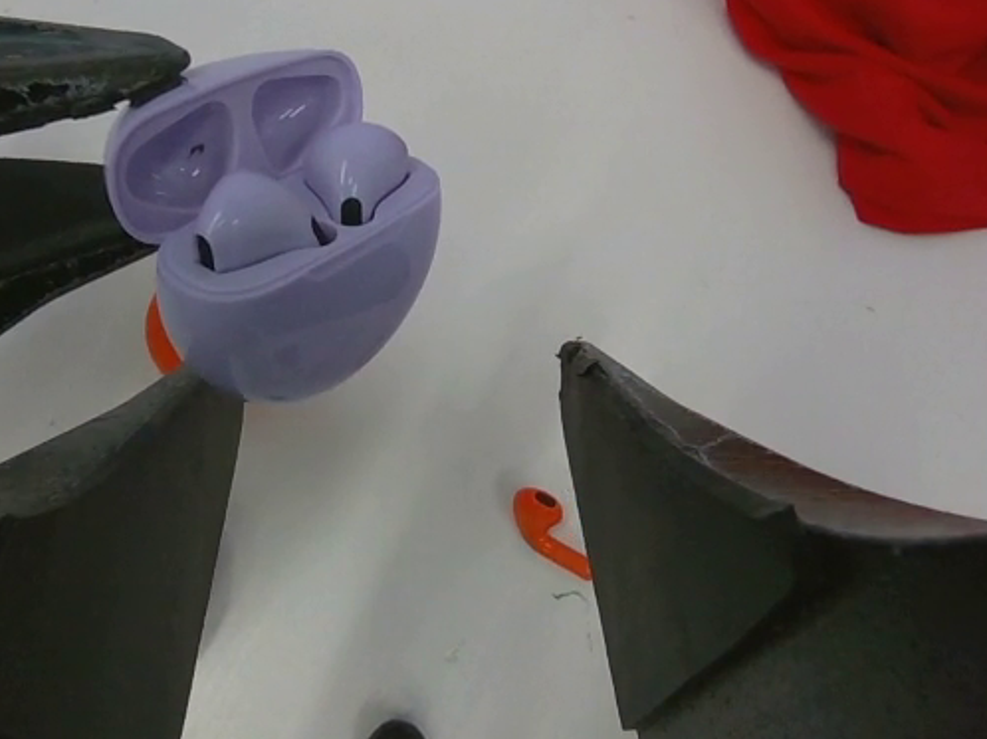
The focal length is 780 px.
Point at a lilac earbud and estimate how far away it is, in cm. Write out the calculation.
Location: (359, 163)
Endpoints: (322, 137), (385, 194)
Apparent size = sqrt((385 - 322)^2 + (194 - 137)^2) = 85 px
Physical size ≈ 1.3 cm
Depth = focal length * physical size / apparent size = 780 * 1.3 / 85 = 11.9 cm
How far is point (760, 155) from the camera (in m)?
0.314
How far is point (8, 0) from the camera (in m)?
0.328
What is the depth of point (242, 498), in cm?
23.5
